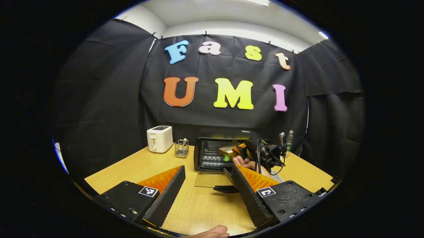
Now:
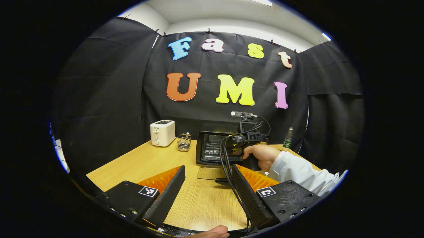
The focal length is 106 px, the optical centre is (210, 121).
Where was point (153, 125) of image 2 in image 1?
[150, 131]
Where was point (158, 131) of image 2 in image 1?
[155, 137]
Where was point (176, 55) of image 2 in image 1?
[173, 58]
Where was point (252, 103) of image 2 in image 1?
[251, 106]
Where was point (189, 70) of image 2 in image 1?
[186, 74]
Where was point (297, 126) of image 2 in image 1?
[297, 128]
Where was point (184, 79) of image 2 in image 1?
[181, 83]
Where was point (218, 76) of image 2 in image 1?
[216, 80]
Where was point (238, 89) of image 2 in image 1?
[236, 93]
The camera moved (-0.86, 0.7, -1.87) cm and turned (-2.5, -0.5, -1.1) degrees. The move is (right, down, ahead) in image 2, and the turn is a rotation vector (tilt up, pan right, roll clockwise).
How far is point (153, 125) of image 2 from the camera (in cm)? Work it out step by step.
Match in image 1: (150, 131)
Lens distortion: too large to triangulate
Estimated depth ≈ 61.1 cm
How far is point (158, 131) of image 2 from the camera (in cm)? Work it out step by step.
Match in image 1: (155, 137)
Lens distortion: too large to triangulate
Estimated depth ≈ 61.6 cm
